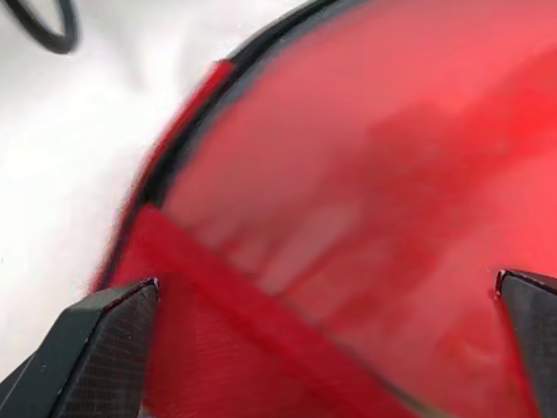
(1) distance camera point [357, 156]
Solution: 123 mm
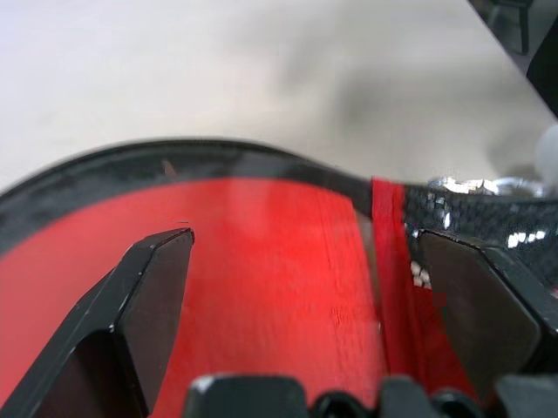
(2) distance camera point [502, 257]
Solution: 75 mm
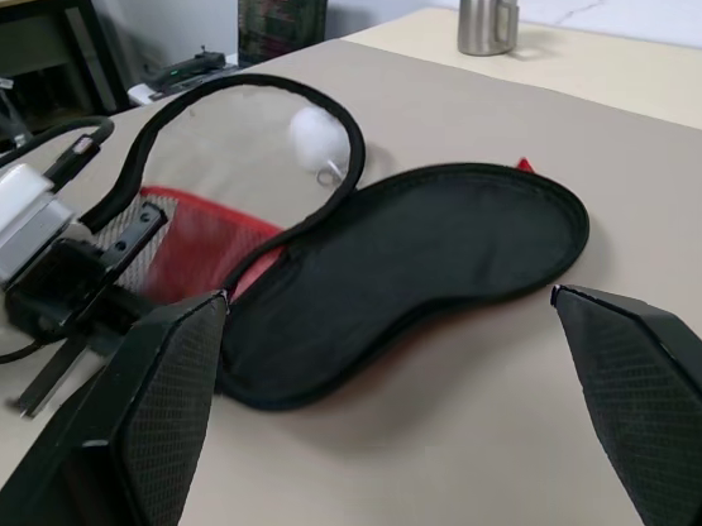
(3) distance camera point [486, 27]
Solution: 611 mm
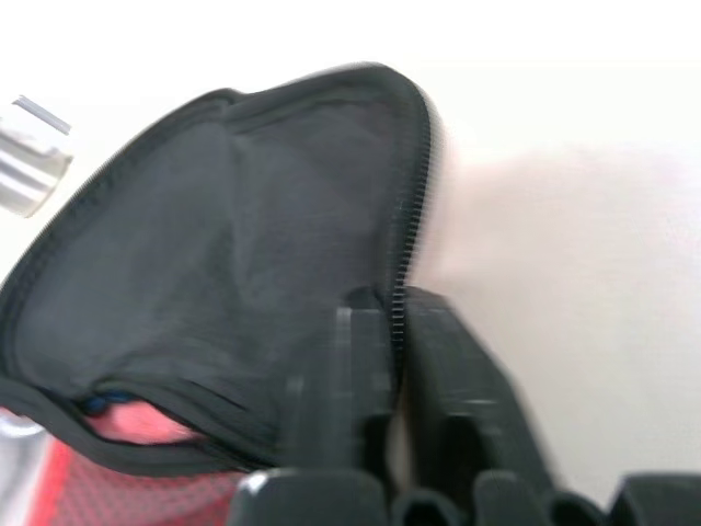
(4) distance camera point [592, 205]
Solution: 116 mm
